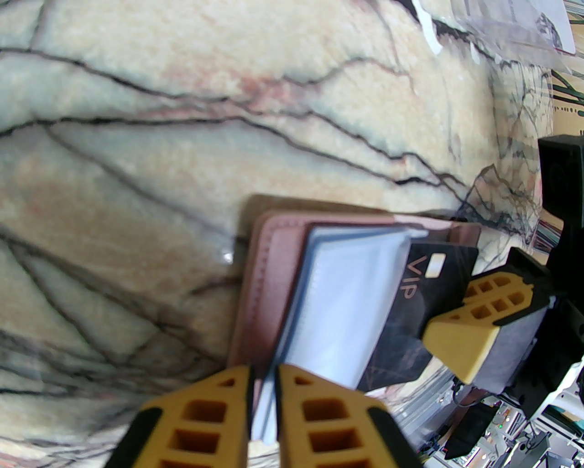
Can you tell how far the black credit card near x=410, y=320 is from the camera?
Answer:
4.8 inches
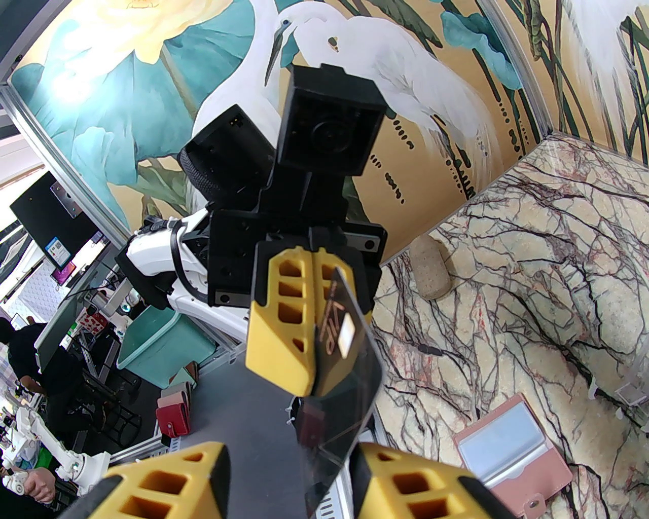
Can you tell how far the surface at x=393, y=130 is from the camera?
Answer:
25.7 inches
